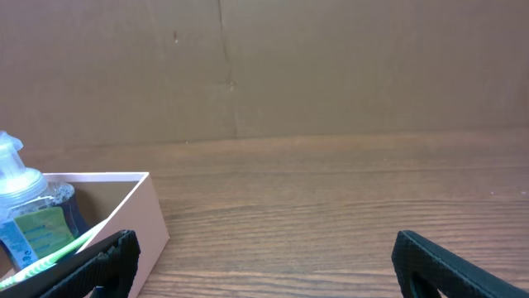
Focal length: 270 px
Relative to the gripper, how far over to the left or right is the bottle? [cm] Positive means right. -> -23.6
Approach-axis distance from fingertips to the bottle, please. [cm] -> 15.2
